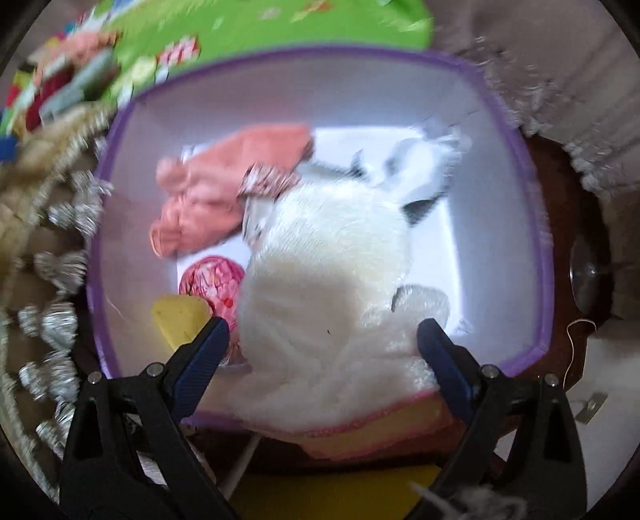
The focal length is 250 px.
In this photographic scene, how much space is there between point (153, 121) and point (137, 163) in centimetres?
4.2

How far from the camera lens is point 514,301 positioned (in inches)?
5.73

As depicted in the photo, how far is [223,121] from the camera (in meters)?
0.198

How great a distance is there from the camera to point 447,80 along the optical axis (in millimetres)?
162

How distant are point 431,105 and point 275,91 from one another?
148 millimetres

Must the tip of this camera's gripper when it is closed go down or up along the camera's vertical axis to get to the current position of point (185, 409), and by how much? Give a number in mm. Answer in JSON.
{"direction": "down", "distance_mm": 18}

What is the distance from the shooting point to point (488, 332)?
0.174 metres

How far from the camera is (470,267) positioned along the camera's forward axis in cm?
20.8

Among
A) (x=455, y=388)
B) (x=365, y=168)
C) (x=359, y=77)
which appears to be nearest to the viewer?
(x=455, y=388)

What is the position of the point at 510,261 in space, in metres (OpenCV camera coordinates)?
(0.146, 0.008, 0.153)

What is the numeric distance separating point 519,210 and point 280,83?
214 mm

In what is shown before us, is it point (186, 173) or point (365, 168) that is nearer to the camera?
point (186, 173)

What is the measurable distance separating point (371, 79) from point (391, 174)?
8.7cm

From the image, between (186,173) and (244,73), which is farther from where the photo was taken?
(186,173)

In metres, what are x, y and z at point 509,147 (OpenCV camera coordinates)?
(0.144, -0.080, 0.138)

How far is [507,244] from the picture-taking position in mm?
157

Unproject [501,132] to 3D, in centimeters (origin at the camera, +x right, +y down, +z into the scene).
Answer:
(14.2, -9.4, 14.2)

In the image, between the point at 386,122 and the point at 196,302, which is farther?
the point at 386,122

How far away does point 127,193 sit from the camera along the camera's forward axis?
152 mm

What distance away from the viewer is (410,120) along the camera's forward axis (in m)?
0.221

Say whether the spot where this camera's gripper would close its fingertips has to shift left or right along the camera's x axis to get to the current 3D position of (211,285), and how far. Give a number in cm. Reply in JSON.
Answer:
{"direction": "left", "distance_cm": 10.1}

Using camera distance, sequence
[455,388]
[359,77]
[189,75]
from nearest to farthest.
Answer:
1. [455,388]
2. [189,75]
3. [359,77]

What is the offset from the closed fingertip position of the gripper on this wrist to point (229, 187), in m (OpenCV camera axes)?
(-0.074, -0.085, 0.049)

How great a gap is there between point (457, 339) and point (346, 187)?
18.3 centimetres

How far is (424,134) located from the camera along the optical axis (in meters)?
0.234

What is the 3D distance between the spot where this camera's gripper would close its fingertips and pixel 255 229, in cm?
8.8

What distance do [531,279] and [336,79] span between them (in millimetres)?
219
